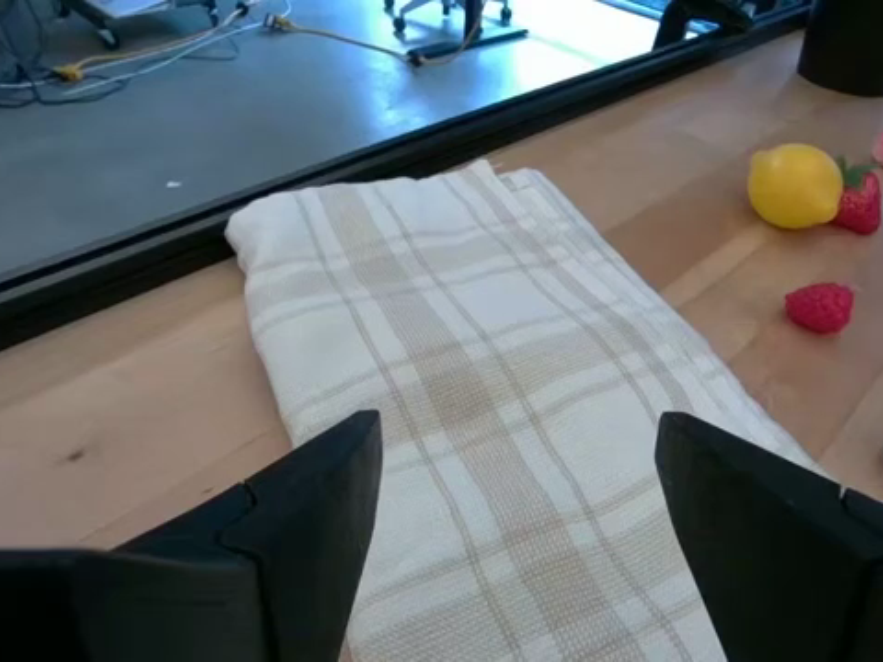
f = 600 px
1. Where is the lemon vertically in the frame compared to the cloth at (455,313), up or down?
up
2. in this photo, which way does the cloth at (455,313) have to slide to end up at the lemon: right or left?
right
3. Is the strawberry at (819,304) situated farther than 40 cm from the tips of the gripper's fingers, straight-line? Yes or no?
no
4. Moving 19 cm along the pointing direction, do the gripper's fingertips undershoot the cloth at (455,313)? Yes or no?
no
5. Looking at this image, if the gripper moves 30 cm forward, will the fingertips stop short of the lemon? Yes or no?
no
